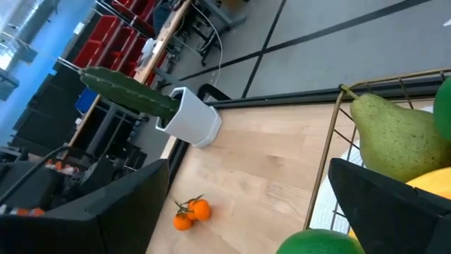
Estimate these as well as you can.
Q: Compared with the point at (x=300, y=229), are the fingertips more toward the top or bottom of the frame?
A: top
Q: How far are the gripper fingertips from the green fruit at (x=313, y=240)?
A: 3.9 in
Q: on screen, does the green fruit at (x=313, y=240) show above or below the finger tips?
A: below
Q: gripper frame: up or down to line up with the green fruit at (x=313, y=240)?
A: down
